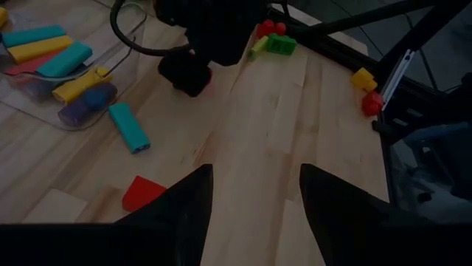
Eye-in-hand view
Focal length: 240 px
Question: What's the straight-line gap from fingertip to the red block at (x=144, y=191)?
Answer: 194 millimeters.

Question: up or down, tool frame, gripper line to the blue block at (x=68, y=60), how far
Answer: 42 millimeters up.

Question: is the blue block at (x=68, y=60) more right than the gripper fingers
Answer: No.

Question: How far must the end effector move forward until its tips are level with the blue block at (x=68, y=60)?
Answer: 237 millimeters.

